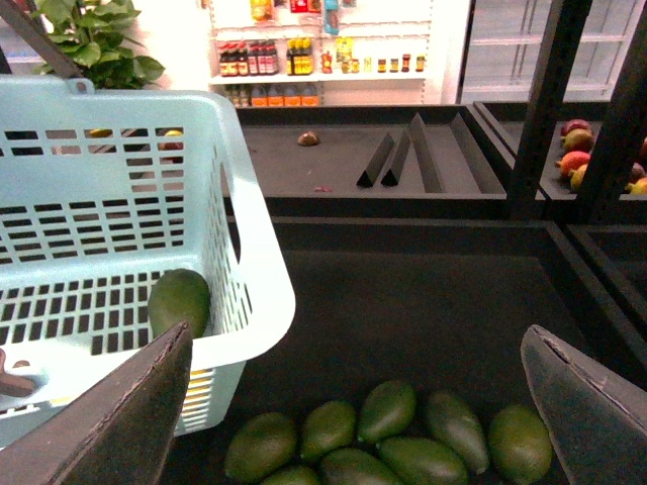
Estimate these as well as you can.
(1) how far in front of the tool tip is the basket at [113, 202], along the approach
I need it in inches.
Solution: 12.0
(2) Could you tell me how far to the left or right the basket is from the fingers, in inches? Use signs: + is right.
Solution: -8.9
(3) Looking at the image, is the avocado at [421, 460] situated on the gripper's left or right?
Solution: right
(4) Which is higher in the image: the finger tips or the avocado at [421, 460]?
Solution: the finger tips
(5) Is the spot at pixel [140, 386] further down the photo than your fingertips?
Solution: yes
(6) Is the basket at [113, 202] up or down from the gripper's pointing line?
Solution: down
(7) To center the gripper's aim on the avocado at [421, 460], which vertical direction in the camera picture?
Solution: down
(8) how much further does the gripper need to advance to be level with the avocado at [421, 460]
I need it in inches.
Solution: 7.4
